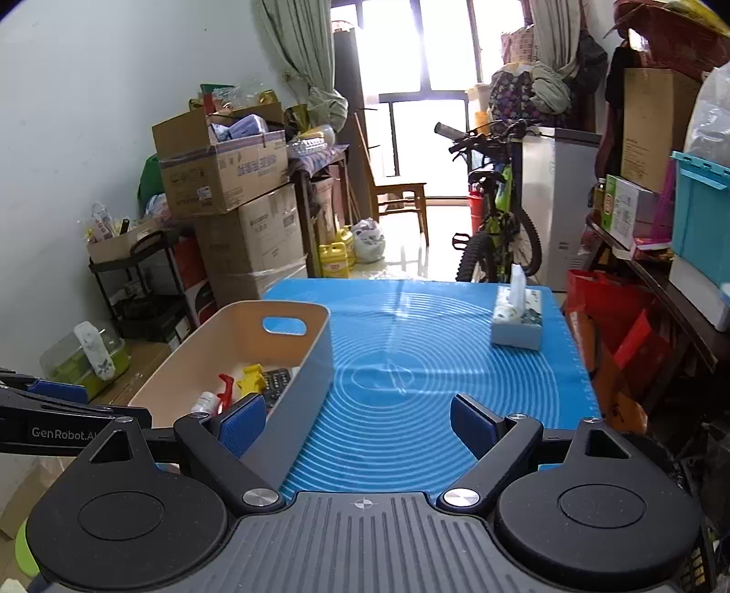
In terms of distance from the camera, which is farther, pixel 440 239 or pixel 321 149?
pixel 440 239

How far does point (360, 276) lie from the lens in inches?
75.63

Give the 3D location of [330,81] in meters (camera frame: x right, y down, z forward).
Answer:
(-0.205, -1.474, 1.718)

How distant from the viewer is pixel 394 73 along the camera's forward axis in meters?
2.580

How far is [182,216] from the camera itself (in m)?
1.055

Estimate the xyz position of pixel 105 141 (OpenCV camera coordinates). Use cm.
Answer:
(-114.9, -80.4, 103.1)

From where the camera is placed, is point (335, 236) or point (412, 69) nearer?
point (335, 236)

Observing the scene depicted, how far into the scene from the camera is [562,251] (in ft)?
4.732

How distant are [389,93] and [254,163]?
233.3 centimetres

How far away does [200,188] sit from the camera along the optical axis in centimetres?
97.3

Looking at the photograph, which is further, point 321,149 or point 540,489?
point 321,149

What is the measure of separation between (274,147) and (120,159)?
76.6cm

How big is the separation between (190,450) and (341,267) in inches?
69.15

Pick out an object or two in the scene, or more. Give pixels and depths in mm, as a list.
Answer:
- tissue box [518,321]: 539 mm
- bin [315,346]: 434 mm
- bicycle [497,227]: 1129 mm

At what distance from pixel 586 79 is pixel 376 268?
5.931 feet

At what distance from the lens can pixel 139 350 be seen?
1095mm

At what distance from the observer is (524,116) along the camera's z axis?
167.9 centimetres

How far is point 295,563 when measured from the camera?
4.2 cm
